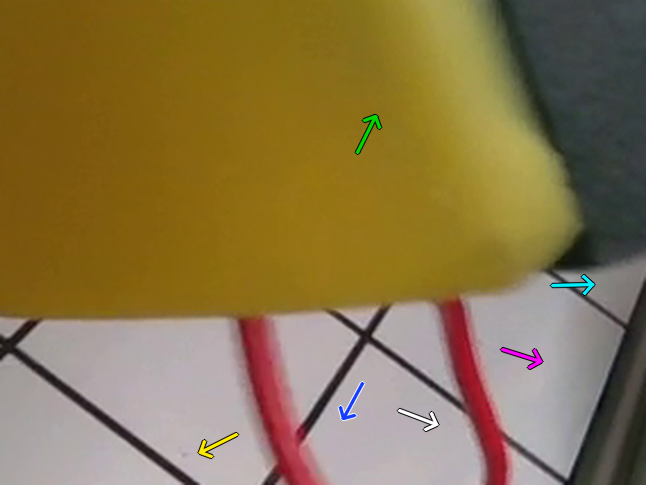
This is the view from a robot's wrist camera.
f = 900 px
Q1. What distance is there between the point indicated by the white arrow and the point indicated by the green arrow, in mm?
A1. 319 mm

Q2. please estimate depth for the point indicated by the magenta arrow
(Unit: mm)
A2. 396 mm

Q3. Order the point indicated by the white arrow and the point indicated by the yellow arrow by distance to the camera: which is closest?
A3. the point indicated by the yellow arrow

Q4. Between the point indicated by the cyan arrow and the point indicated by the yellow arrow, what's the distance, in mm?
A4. 224 mm

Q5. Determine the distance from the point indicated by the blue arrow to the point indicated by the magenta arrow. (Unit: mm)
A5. 106 mm

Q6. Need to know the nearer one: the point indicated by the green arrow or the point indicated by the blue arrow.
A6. the point indicated by the green arrow

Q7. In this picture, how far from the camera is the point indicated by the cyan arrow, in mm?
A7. 440 mm

